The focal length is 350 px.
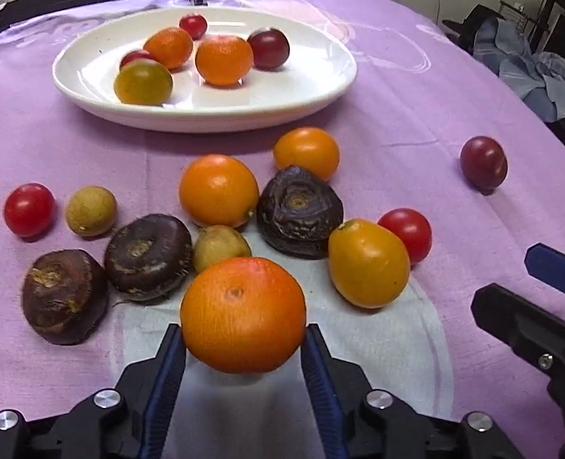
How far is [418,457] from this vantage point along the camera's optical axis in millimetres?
57

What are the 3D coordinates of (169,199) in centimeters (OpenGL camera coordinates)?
(-6.2, 1.7, -18.3)

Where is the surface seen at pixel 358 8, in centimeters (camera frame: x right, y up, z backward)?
(13.5, 36.6, -48.2)

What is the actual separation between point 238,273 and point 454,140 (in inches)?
10.25

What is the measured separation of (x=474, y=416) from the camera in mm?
67

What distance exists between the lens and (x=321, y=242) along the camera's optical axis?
0.540 feet

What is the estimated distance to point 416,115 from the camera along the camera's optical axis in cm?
29.6

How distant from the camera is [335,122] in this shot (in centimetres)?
25.9

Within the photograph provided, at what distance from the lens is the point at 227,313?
10.0 centimetres

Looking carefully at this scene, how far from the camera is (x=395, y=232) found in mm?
168

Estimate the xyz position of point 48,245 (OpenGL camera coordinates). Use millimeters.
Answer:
(-122, -7, -152)

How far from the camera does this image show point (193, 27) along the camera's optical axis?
312 millimetres

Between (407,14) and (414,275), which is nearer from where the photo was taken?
(414,275)

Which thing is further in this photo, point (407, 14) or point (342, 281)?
point (407, 14)

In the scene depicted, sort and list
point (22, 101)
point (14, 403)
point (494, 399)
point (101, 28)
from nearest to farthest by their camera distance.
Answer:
point (14, 403) → point (494, 399) → point (22, 101) → point (101, 28)

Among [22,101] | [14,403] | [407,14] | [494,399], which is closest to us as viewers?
[14,403]

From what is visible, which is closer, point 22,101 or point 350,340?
point 350,340

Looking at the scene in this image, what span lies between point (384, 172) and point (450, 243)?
2.63 inches

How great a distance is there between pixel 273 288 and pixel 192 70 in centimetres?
24.1

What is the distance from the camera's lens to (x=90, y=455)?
51 mm

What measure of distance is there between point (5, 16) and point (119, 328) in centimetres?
52.5

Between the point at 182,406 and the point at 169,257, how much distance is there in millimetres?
62

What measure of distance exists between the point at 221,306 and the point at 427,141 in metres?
0.242
